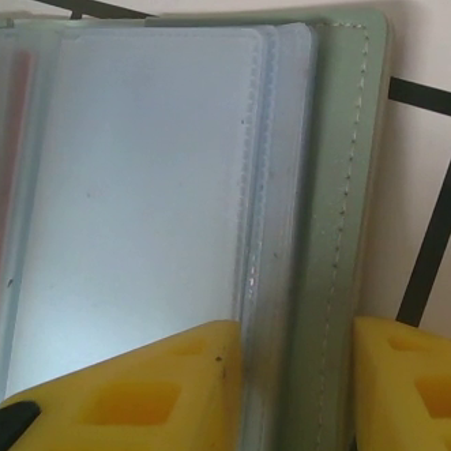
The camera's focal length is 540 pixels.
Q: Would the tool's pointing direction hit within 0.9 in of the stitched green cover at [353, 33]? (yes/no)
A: No.
